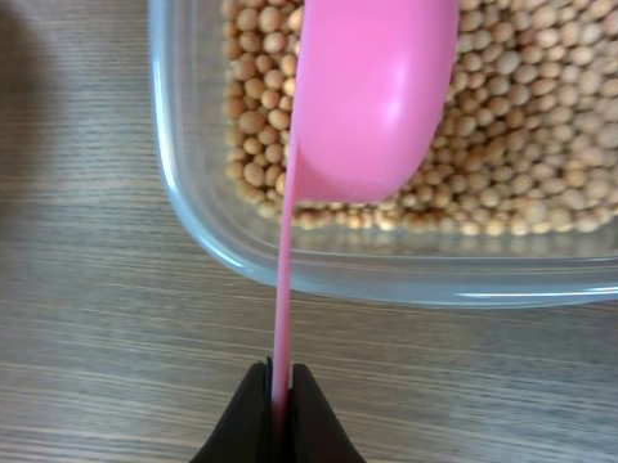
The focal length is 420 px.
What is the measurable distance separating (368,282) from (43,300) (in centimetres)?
17.0

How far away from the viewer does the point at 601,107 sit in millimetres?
137

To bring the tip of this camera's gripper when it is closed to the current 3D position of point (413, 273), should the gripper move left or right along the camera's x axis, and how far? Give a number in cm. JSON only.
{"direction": "right", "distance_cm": 3.6}

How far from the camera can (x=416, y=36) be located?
0.100 m

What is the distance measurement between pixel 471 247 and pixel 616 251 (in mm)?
36

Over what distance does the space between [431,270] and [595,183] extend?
6.3 cm

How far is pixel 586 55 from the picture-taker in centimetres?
13.7

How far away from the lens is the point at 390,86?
10.1 centimetres

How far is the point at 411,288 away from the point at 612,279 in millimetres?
50

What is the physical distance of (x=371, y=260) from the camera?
0.395ft

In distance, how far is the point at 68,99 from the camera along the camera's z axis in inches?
7.17

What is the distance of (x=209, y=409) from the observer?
0.199 metres

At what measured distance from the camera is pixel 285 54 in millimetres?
142

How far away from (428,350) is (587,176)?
0.094 meters

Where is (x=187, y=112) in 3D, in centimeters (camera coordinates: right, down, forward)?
(-3.3, -3.3, 11.2)

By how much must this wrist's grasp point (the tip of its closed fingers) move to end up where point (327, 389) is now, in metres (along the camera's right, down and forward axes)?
(0.015, 0.038, 0.100)

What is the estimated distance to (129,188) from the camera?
0.186 meters

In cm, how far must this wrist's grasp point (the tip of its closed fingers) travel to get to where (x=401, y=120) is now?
6.9

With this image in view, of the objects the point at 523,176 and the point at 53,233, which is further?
the point at 53,233

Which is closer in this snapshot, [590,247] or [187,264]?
[590,247]

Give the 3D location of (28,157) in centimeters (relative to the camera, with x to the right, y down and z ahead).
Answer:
(-13.2, -3.5, 18.7)

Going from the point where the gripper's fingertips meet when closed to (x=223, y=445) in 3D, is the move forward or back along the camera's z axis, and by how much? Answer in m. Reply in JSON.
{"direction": "back", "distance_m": 0.036}

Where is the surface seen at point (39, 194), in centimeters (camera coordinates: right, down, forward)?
(-12.9, -1.8, 19.0)

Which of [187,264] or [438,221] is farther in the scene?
[187,264]

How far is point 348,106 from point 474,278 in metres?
0.057
